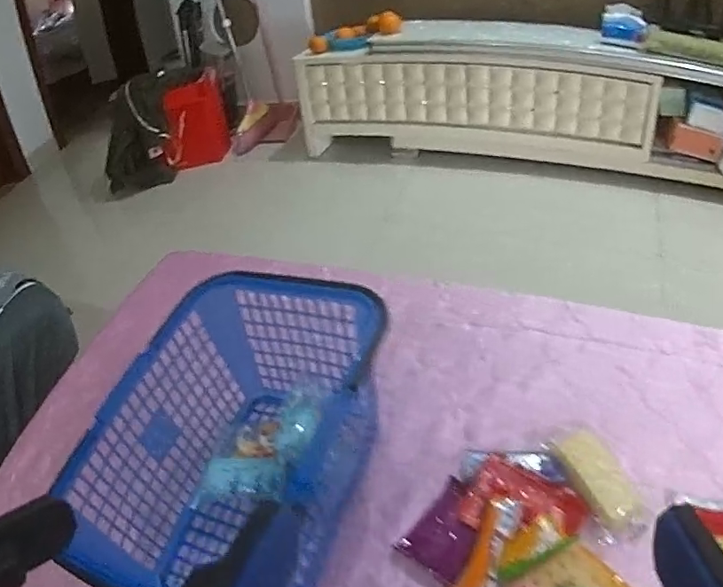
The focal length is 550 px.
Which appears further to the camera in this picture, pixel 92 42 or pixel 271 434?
pixel 92 42

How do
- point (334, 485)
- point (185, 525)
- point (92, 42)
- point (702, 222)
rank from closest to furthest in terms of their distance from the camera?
1. point (334, 485)
2. point (185, 525)
3. point (702, 222)
4. point (92, 42)

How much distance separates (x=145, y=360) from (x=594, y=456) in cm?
35.5

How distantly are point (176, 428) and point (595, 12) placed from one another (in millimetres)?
1797

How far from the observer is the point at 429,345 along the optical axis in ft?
1.734

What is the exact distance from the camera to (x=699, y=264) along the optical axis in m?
1.205

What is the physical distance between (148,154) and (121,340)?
1.541 meters

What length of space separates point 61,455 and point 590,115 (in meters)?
1.545

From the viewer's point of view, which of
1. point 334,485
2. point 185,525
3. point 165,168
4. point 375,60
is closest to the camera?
point 334,485

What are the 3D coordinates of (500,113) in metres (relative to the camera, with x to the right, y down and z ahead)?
(0.404, -0.565, 1.571)

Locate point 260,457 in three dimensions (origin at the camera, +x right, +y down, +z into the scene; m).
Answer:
(-0.083, 0.125, 0.410)

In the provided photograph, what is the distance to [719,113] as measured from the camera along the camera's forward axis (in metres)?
1.279

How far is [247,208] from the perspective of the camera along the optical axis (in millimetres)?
1731

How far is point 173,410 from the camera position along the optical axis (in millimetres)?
426

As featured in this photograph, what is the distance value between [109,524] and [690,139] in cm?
166.7

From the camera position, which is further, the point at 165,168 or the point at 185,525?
the point at 165,168

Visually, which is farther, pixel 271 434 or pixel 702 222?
pixel 702 222

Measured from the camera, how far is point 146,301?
670 mm

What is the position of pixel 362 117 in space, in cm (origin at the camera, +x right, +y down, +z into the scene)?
(-1.5, -59.2, 176.9)

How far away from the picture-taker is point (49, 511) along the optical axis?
0.120 m

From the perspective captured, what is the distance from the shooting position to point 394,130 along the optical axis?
174.8 centimetres

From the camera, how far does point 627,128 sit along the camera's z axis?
1.432 m

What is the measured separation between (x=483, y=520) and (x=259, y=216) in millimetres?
1444
